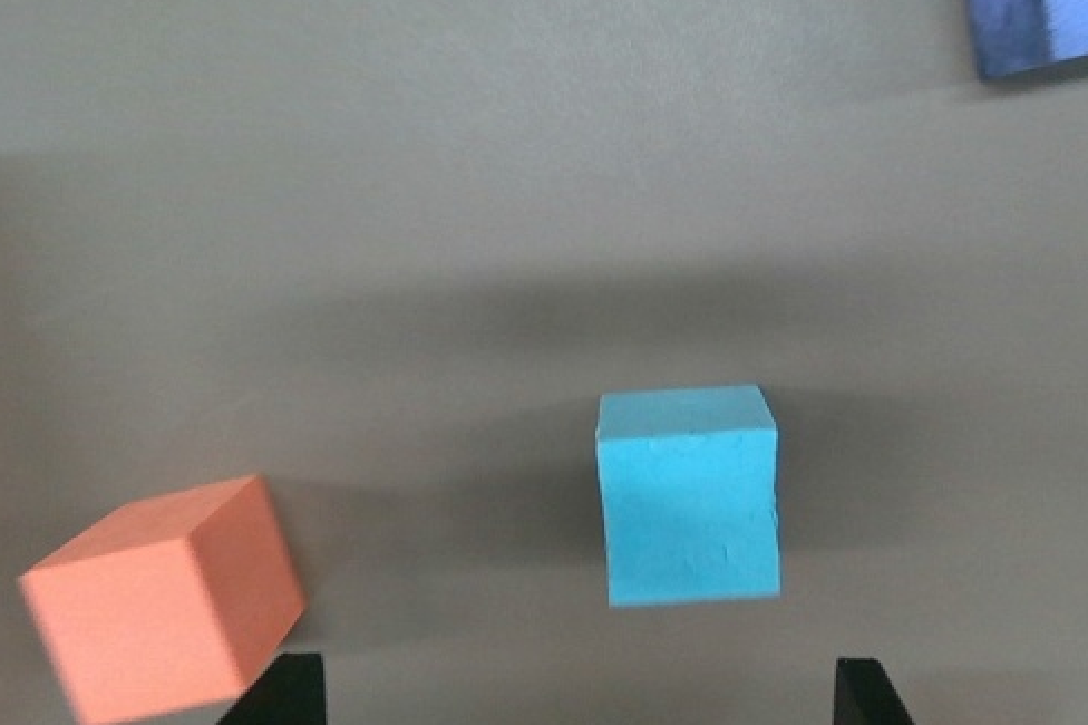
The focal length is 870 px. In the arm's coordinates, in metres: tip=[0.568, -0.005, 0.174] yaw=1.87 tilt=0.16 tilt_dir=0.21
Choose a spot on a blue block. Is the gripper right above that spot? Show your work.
Blue block: at (683, 453)
Spot straight below the gripper: (611, 448)
Gap right in the picture ≈ 0.023 m
Gap up in the picture ≈ -0.002 m
Picture right, in the arm's axes = (cos(yaw), sin(yaw)) = (cos(1.87), sin(1.87)) = (-0.295, 0.956)
Picture up, in the arm's axes = (-sin(yaw), cos(yaw)) = (-0.956, -0.295)
Move = gap right * picture right + gap up * picture up = 0.023 * (-0.295, 0.956) + (-0.002) * (-0.956, -0.295) = (-0.005, 0.023) m
Goal = tip + move = (0.568, -0.005) + (-0.005, 0.023) = (0.563, 0.018) m
Length of the move = sqrt((-0.005)^2 + 0.023^2) = 0.024 m
Lined up (within 0.02 m)? 0.024 >= 0.02, so no
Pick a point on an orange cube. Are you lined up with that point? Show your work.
Orange cube: at (168, 603)
Spot straight below the gripper: (611, 448)
Gap right in the picture ≈ -0.153 m
Gap up in the picture ≈ -0.053 m
Picture right, in the arm's axes = (cos(yaw), sin(yaw)) = (cos(1.87), sin(1.87)) = (-0.295, 0.956)
Picture up, in the arm's axes = (-sin(yaw), cos(yaw)) = (-0.956, -0.295)
Move = gap right * picture right + gap up * picture up = -0.153 * (-0.295, 0.956) + (-0.053) * (-0.956, -0.295) = (0.096, -0.131) m
Goal = tip + move = (0.568, -0.005) + (0.096, -0.131) = (0.664, -0.136) m
Length of the move = sqrt(0.096^2 + (-0.131)^2) = 0.162 m
Lined up (within 0.02 m)? 0.162 >= 0.02, so no
